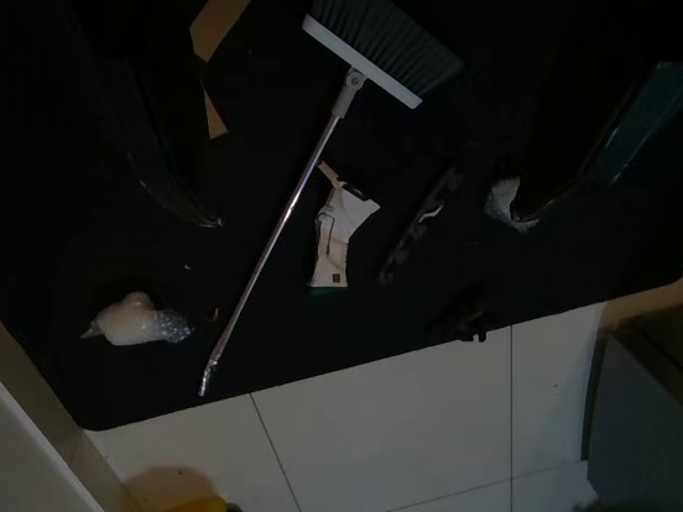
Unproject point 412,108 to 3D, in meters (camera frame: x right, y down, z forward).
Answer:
(0.086, -0.181, 0.607)

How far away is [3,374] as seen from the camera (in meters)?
0.646

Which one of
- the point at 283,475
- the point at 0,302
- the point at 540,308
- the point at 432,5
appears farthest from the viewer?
the point at 283,475

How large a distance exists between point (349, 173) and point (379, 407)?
44.9 cm

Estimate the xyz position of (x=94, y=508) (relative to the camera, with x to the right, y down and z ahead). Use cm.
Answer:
(-40.6, 41.7, 77.2)

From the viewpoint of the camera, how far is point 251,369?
2.520ft

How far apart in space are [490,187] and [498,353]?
12.78 inches

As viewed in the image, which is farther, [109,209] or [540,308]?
[540,308]

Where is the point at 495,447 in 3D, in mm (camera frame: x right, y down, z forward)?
(311, 386, 982)

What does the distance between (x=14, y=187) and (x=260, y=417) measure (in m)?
0.512

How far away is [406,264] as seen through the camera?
71.7 centimetres

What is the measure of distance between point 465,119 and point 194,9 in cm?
34.1

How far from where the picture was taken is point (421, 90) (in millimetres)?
569

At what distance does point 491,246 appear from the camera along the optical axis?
731mm

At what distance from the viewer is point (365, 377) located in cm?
82.9

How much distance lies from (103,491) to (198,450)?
0.166m

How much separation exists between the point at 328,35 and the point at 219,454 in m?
0.711

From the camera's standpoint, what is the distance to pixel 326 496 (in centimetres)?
97.0

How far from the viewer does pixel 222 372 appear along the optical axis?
2.495 ft

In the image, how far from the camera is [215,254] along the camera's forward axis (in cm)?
65.5

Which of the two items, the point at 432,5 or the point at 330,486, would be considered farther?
the point at 330,486

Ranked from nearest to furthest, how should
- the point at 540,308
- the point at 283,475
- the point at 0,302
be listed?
the point at 0,302 → the point at 540,308 → the point at 283,475

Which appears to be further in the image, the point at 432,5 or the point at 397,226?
the point at 397,226
